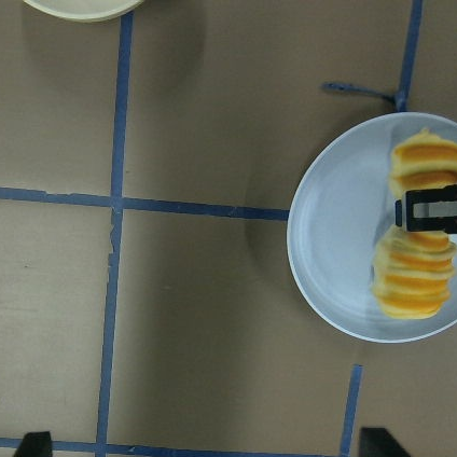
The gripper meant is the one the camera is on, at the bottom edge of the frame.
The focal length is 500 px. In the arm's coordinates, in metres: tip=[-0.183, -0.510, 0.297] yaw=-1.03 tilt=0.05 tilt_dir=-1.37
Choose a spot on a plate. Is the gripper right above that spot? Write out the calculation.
Plate: pixel (341, 210)
Going straight down, the gripper lands at: (164, 280)
Error right in the image ~ 0.162 m
Error up in the image ~ 0.060 m
Image right, in the arm's axes = (cos(yaw), sin(yaw)) = (cos(-1.03), sin(-1.03)) = (0.515, -0.857)
Image up, in the arm's axes = (-sin(yaw), cos(yaw)) = (0.857, 0.515)
Move = error right * image right + error up * image up = 0.162 * (0.515, -0.857) + 0.060 * (0.857, 0.515) = (0.135, -0.108) m
Goal = tip + move = (-0.183, -0.510) + (0.135, -0.108) = (-0.048, -0.618) m
Distance to move = sqrt(0.135**2 + (-0.108)**2) = 0.173 m
Lined up (within 0.02 m)? 0.173 >= 0.02, so no
